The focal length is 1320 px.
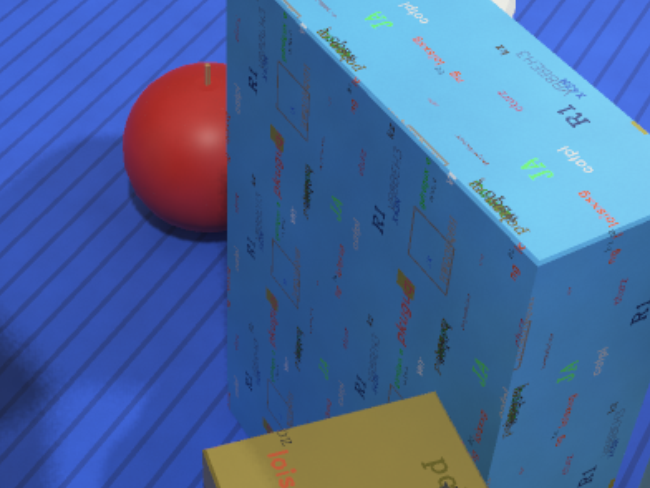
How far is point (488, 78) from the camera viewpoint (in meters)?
0.359

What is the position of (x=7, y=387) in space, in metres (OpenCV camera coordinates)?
(-0.135, 0.061, 0.551)

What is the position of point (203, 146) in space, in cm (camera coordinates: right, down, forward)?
(-5.3, -4.2, 57.5)

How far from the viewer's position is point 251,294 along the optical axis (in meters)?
0.480

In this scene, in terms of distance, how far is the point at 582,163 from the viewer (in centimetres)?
33.5

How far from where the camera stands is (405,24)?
375mm

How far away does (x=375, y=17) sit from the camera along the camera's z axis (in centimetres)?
37.7

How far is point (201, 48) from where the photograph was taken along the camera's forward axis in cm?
73.2

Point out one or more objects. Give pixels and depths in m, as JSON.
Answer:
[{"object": "box", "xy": [441, 224], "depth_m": 0.341}]

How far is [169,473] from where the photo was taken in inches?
20.62

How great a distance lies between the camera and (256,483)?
0.314m
